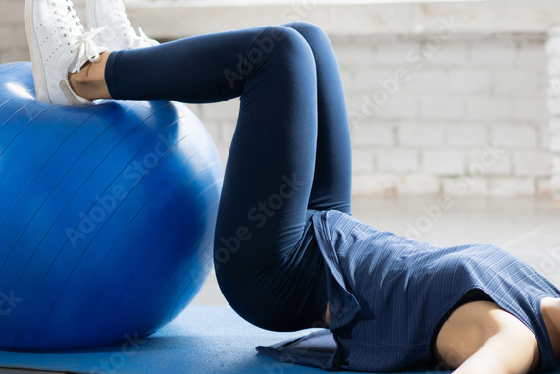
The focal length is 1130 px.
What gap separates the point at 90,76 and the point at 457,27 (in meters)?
2.69

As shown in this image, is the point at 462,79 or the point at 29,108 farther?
the point at 462,79

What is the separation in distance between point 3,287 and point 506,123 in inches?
124

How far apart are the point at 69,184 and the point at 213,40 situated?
45cm

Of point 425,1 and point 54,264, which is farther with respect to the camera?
point 425,1

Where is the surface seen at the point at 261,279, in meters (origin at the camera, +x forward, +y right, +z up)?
(2.51, -0.04, -0.20)

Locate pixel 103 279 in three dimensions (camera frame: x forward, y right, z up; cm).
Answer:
(258, -40, -21)

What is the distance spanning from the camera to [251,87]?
2500 millimetres

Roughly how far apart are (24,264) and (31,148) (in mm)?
258

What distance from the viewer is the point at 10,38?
583 cm

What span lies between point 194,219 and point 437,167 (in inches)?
112

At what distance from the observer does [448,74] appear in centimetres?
526

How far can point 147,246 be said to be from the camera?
2.60m

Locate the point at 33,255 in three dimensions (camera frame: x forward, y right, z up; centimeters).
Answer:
(253, -54, -15)

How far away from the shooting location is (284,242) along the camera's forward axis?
8.17 ft

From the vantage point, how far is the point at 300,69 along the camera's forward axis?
2.50 meters

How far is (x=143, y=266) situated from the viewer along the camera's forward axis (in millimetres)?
2612

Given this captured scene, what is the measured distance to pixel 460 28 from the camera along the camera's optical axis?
16.2 ft

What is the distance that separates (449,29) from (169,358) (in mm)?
2740

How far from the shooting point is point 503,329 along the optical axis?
221 cm

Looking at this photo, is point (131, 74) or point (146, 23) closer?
point (131, 74)
